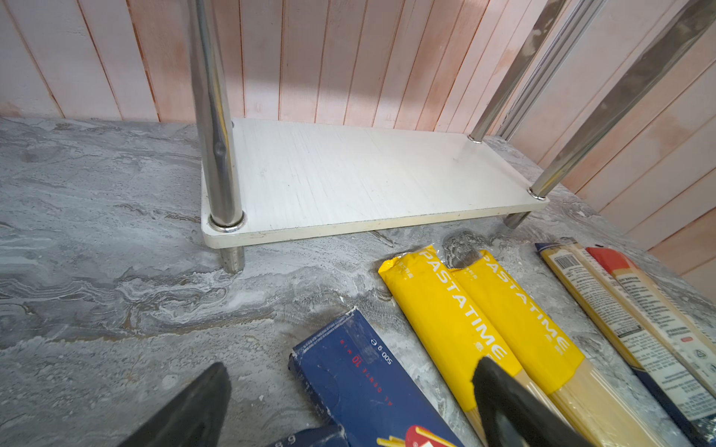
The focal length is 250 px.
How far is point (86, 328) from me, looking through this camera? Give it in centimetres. approximately 20.2 centimetres
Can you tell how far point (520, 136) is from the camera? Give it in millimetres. approximately 769 millimetres
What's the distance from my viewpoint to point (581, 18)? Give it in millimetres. approximately 606 millimetres
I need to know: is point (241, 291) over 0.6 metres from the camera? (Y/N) N
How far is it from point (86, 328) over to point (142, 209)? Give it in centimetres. approximately 13.1 centimetres
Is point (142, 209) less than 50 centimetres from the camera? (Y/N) Y
